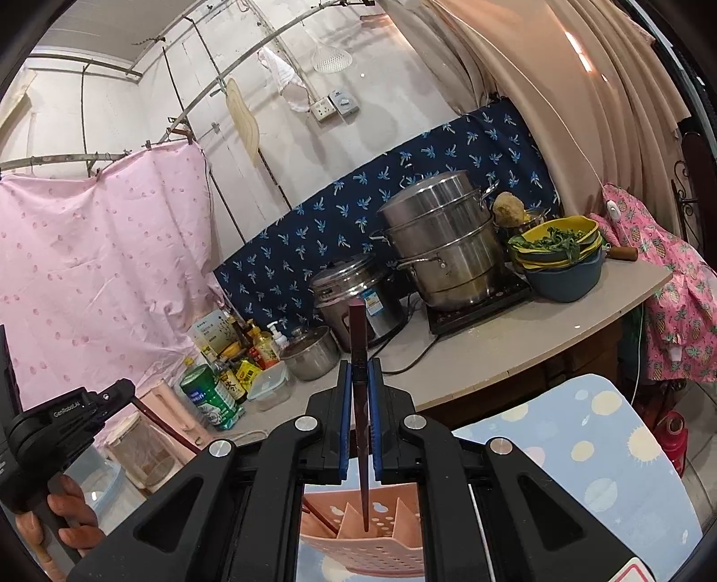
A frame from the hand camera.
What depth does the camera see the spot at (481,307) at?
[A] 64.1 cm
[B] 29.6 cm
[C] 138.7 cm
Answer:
[A] 64.1 cm
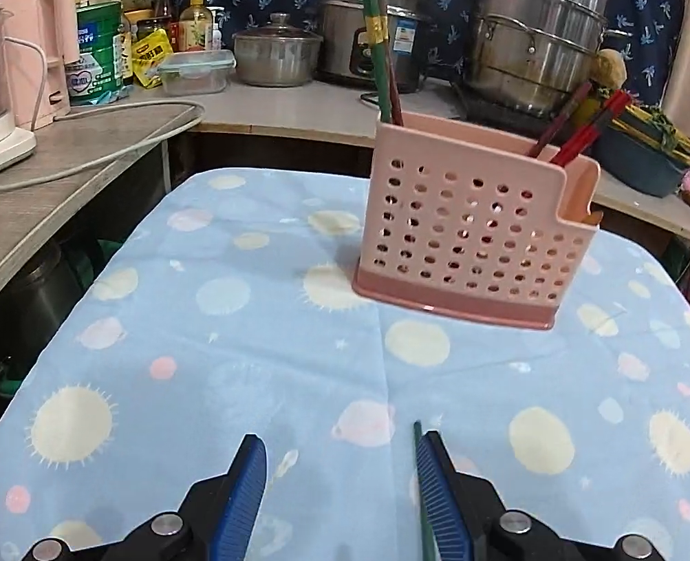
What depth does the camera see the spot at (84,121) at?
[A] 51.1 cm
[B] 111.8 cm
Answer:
[A] 51.1 cm
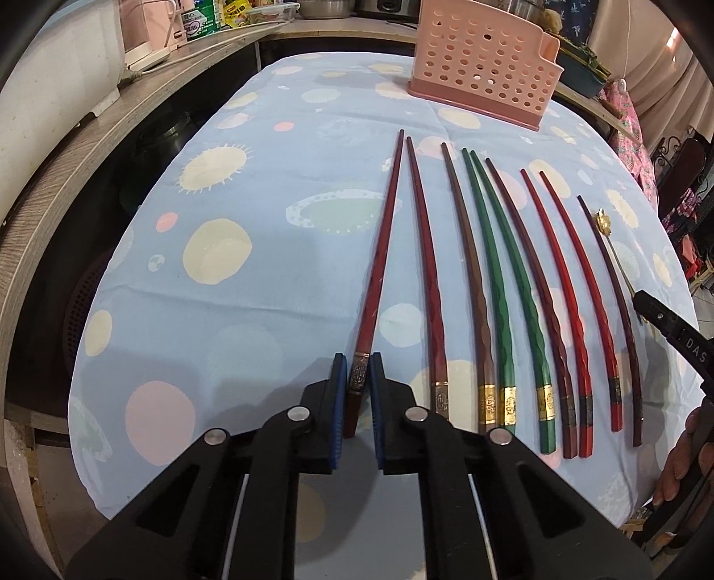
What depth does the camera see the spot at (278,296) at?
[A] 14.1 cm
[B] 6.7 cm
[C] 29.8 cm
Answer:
[A] 14.1 cm
